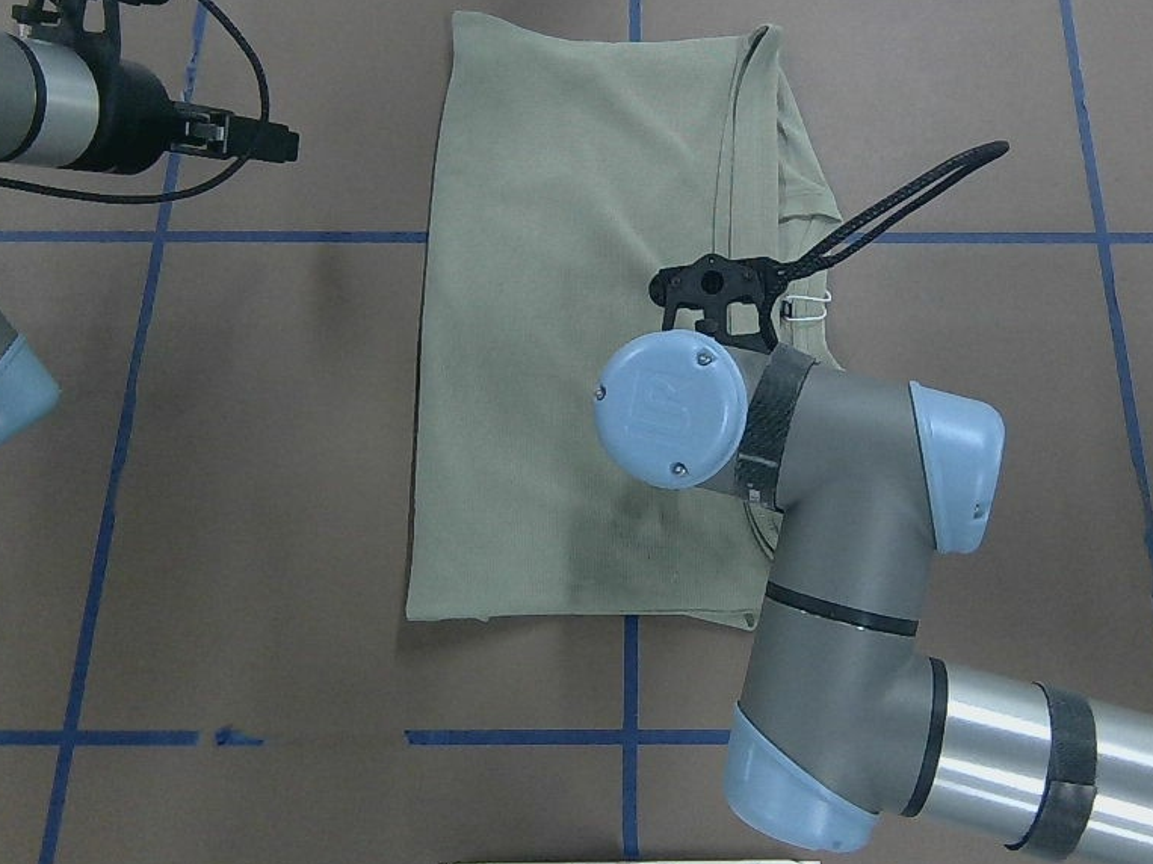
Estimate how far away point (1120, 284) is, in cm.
89.1
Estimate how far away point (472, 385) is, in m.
0.836
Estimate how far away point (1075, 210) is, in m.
0.909
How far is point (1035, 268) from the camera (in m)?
0.892
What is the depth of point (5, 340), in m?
0.617
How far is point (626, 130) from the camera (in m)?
0.926
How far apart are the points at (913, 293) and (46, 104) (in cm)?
63.6
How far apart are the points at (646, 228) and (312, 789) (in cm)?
49.6
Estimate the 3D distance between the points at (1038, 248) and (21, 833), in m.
0.889
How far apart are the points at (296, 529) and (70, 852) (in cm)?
25.9
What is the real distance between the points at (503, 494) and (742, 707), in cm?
33.5
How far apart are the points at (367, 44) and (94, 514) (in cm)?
47.0
